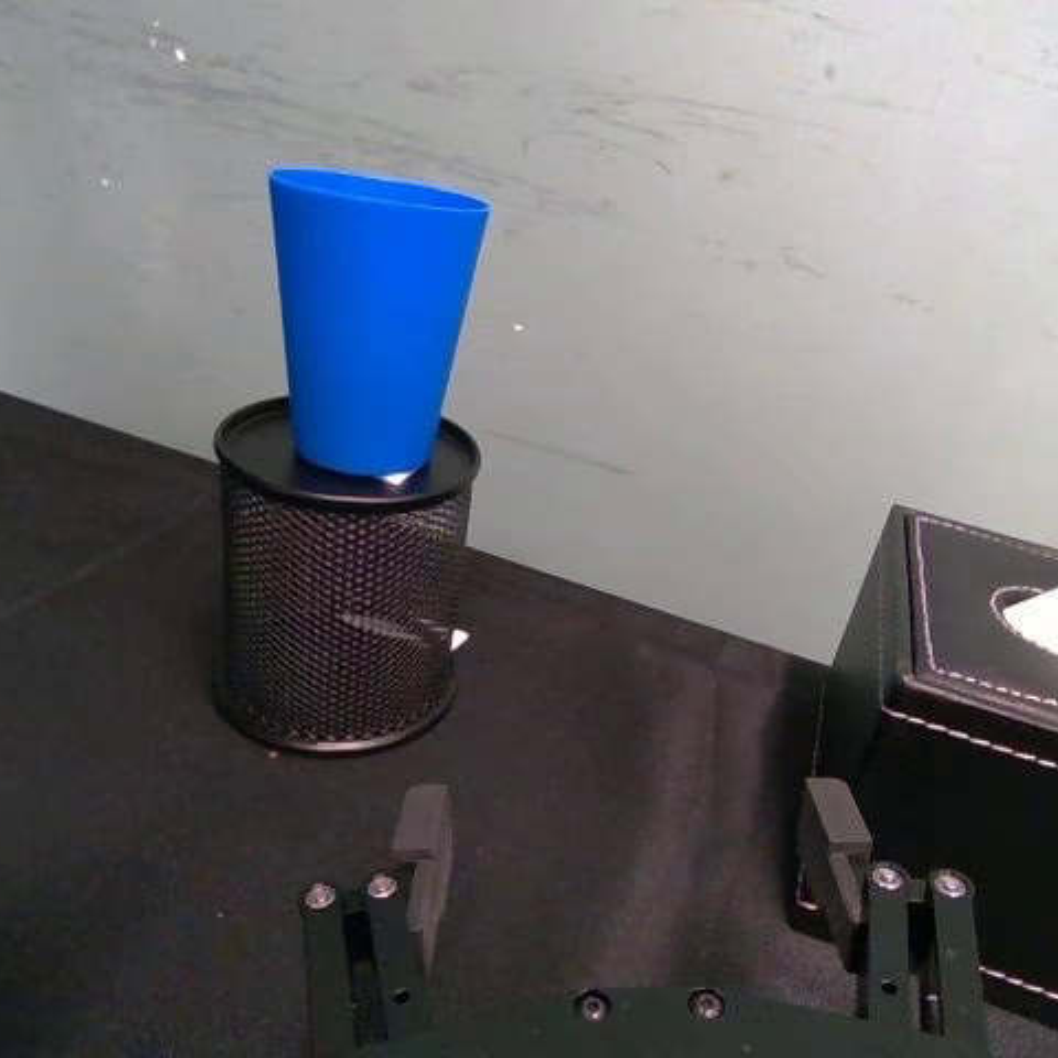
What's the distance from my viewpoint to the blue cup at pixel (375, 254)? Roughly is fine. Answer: 23 centimeters.
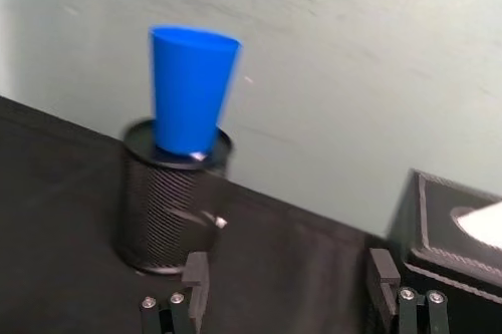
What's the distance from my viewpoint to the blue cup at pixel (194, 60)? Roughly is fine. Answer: 25 centimeters.
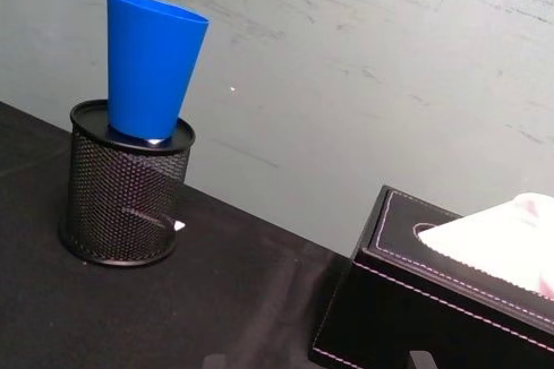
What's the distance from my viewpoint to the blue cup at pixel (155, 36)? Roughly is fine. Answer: 26 centimeters.
